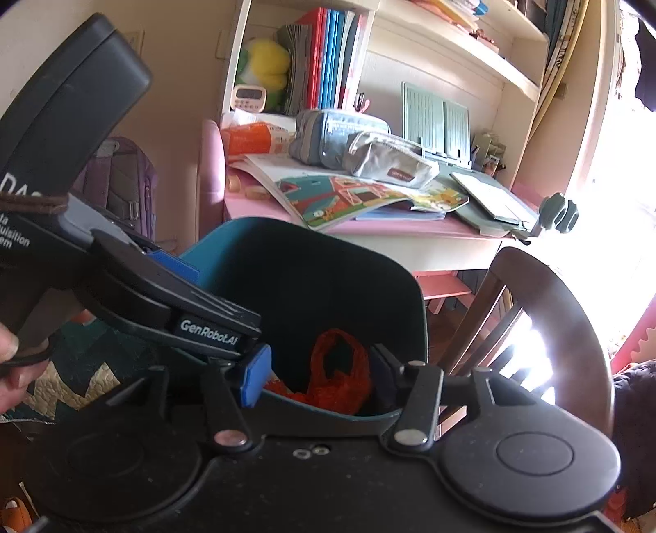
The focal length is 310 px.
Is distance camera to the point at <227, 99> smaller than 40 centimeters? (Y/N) N.
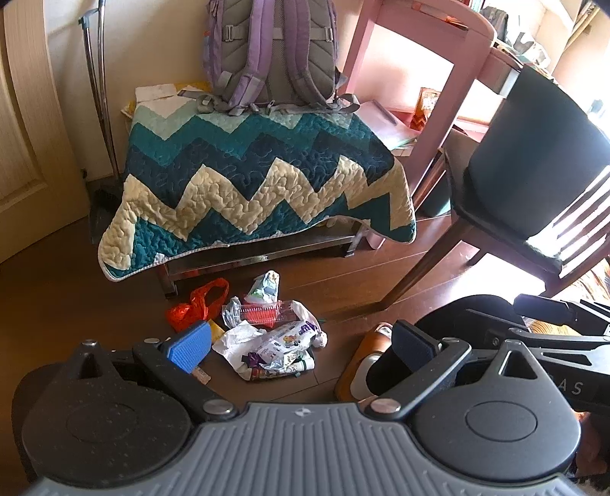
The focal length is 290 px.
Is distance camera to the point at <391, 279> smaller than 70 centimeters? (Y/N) N.
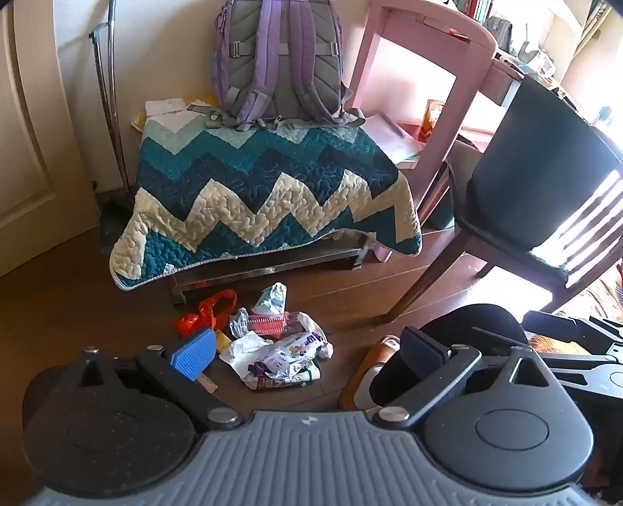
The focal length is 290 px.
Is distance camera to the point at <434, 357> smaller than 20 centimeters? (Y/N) Y.
